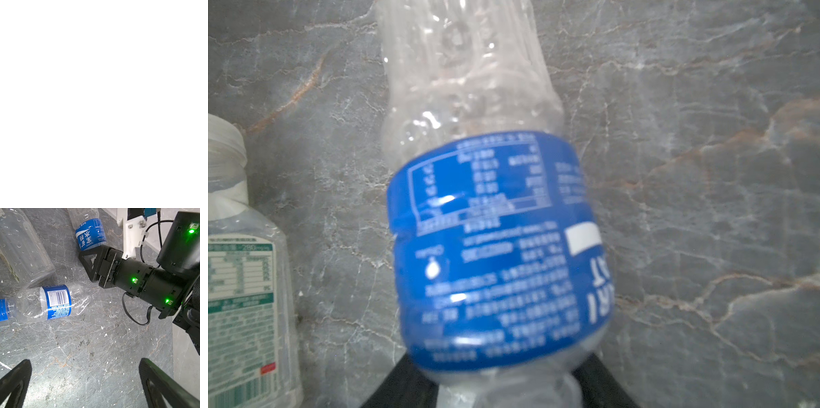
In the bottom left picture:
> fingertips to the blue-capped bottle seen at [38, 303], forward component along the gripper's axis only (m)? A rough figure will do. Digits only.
0.09
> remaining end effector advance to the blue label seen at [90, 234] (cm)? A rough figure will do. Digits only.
21
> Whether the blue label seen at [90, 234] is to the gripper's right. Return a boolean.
true
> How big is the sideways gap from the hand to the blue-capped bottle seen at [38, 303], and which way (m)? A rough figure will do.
0.07 to the left
